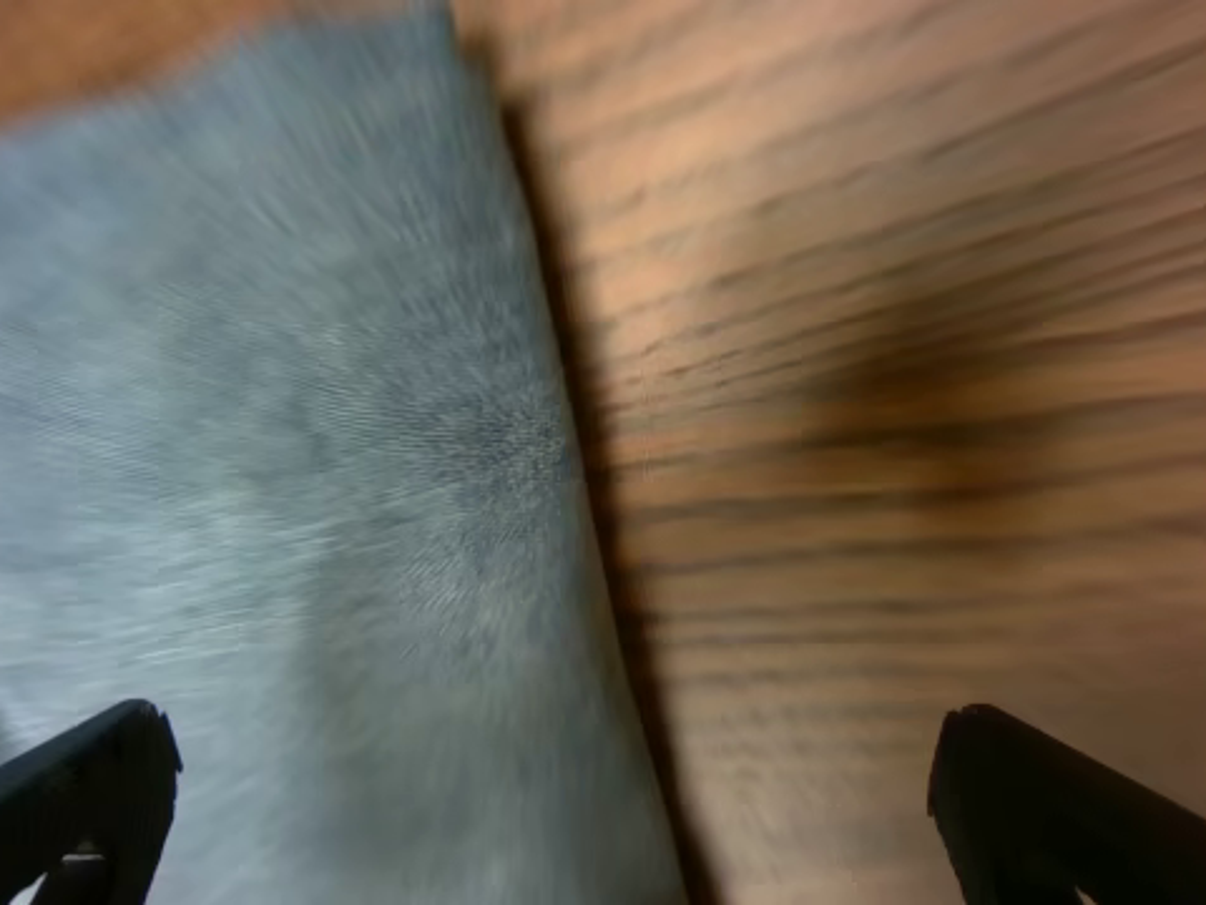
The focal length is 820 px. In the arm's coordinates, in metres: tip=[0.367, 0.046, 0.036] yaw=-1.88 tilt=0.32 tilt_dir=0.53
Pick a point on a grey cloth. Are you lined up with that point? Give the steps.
Grey cloth: at (167, 448)
Where the gripper would land: (619, 594)
Offset right in the picture ≈ -0.090 m
Offset up in the picture ≈ 0.019 m
Picture right, in the arm's axes = (cos(yaw), sin(yaw)) = (cos(-1.88), sin(-1.88)) = (-0.304, -0.953)
Picture up, in the arm's axes = (-sin(yaw), cos(yaw)) = (0.953, -0.304)
Move = offset right × picture right + offset up × picture up = -0.090 × (-0.304, -0.953) + 0.019 × (0.953, -0.304) = (0.045, 0.080) m
New position = tip + move = (0.367, 0.046) + (0.045, 0.080) = (0.412, 0.126) m
Length of the move = √(0.045² + 0.080²) = 0.092 m
Lined up (within 0.02 m)? 0.092 ≥ 0.02, so no
